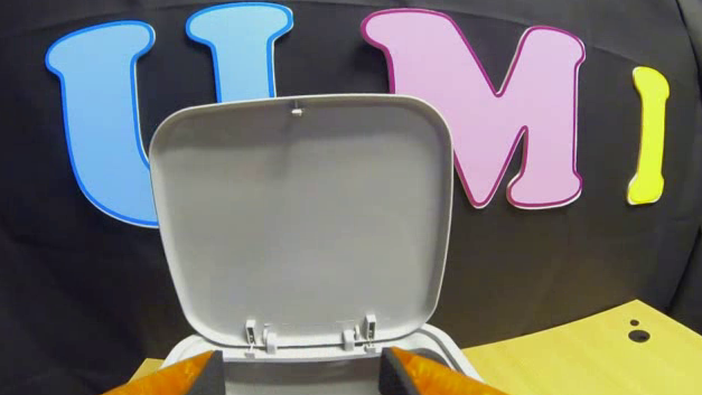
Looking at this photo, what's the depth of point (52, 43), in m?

0.321 metres.

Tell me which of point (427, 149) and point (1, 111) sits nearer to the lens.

Point (427, 149).

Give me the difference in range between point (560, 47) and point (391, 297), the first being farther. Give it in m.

0.195 metres.

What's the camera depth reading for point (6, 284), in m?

0.390 metres.

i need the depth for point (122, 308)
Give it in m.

0.449 metres.

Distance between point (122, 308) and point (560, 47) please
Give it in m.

0.823 metres.

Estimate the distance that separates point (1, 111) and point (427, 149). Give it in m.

0.585 metres.

